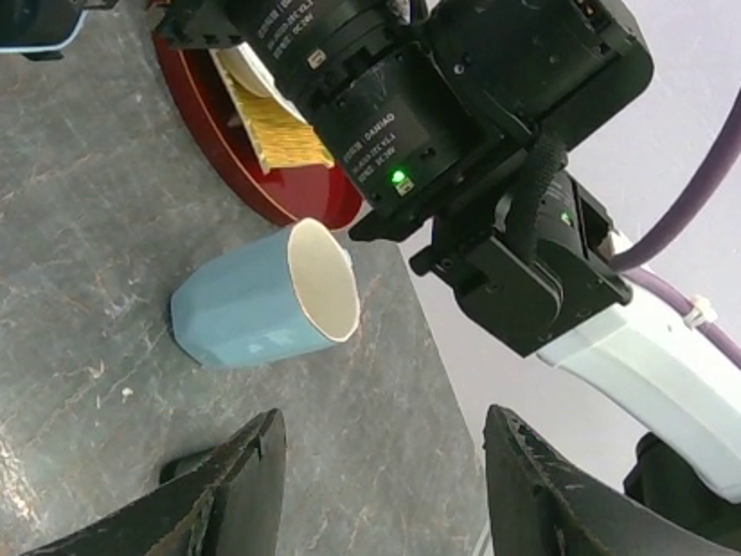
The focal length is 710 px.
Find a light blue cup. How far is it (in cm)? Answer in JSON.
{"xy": [279, 299], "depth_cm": 42.4}
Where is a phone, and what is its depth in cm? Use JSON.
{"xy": [4, 4], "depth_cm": 31.2}
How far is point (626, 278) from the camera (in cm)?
32.0
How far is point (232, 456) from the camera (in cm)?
11.2
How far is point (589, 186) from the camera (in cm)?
82.9
